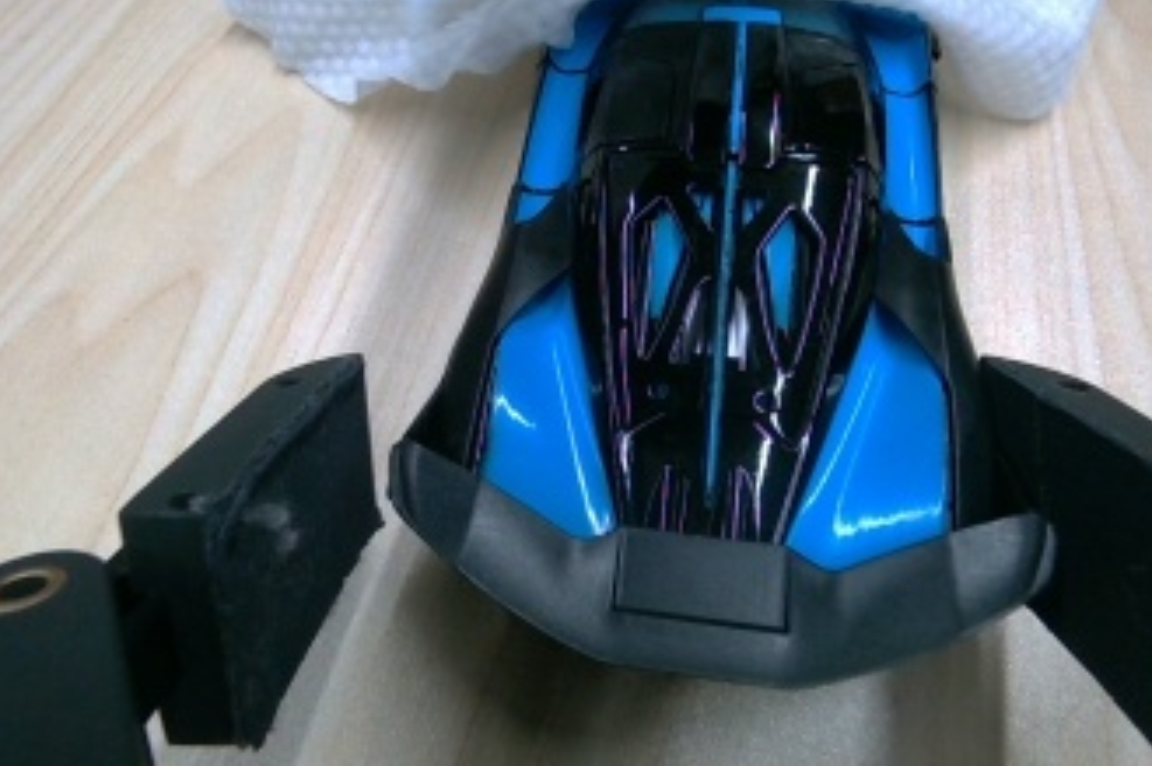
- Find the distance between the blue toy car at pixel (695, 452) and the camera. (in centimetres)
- 8.6 cm.
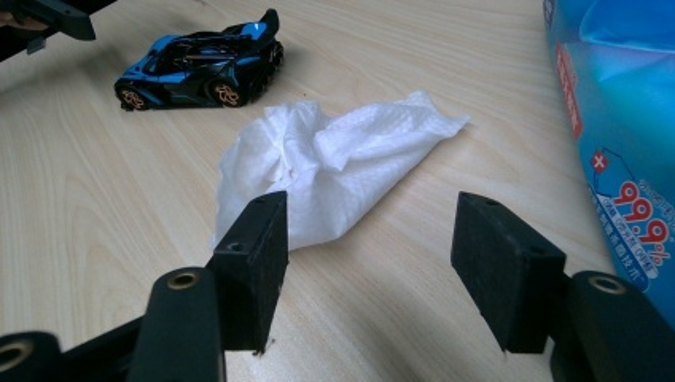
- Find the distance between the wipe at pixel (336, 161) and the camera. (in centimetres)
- 16.3 cm.
